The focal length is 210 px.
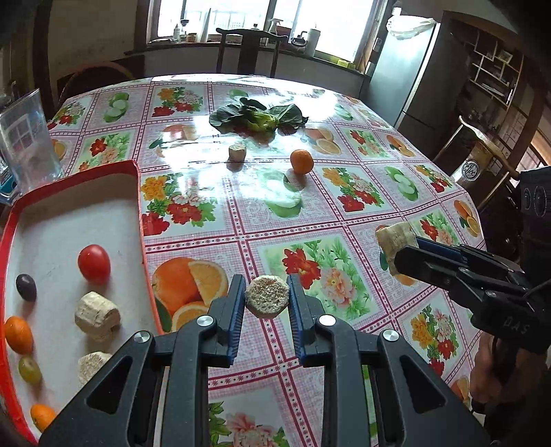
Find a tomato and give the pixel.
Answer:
[93, 263]

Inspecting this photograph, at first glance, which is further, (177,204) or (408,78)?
(408,78)

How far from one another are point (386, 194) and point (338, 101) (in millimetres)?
328

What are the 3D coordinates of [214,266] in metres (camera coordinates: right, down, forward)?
(-0.044, 0.036, 0.178)

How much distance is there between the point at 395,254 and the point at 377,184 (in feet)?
0.780

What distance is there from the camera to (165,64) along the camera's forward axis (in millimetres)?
1025

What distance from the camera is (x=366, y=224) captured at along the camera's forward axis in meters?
0.251

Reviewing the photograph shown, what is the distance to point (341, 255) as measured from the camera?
212 mm

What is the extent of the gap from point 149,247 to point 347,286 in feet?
0.631

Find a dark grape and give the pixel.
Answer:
[26,287]

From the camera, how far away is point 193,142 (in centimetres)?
28.7

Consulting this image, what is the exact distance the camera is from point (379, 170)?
34.0 centimetres

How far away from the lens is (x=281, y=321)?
15.8 centimetres

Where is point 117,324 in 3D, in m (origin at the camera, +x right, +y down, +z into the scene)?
(-0.113, 0.075, 0.121)

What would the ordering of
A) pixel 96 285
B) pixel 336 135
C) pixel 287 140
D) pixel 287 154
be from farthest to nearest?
pixel 336 135 → pixel 287 140 → pixel 287 154 → pixel 96 285

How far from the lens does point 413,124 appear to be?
3.578ft

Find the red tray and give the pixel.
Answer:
[136,220]

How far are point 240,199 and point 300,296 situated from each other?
158 mm

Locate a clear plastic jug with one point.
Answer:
(27, 137)

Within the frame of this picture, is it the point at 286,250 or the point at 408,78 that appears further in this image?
the point at 408,78

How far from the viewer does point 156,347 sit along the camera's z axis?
0.065m
